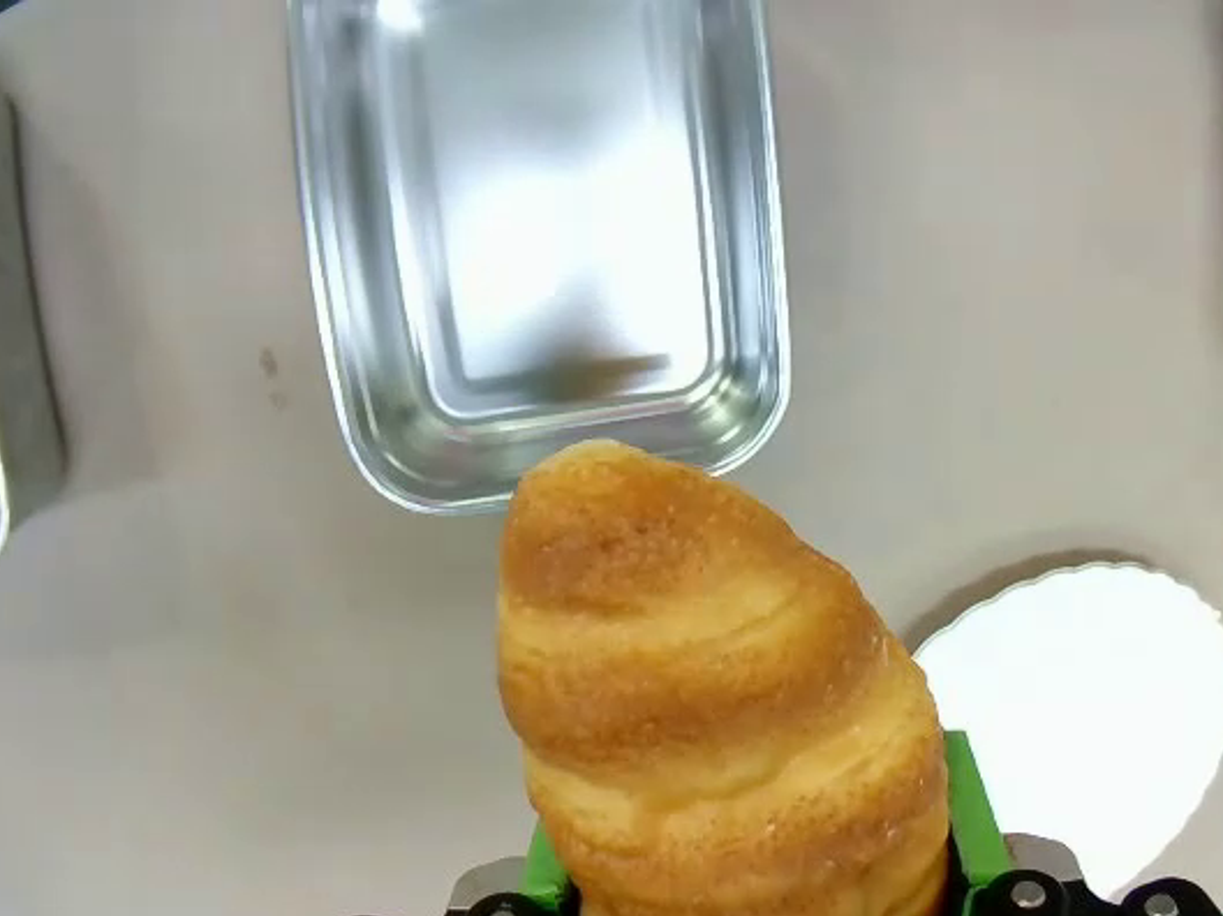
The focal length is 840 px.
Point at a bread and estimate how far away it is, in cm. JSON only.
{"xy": [720, 715], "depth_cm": 9.0}
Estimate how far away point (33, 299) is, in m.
0.228
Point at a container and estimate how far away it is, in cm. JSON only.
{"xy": [542, 190], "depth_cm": 24.5}
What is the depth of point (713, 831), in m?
0.093
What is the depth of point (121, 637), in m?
0.287
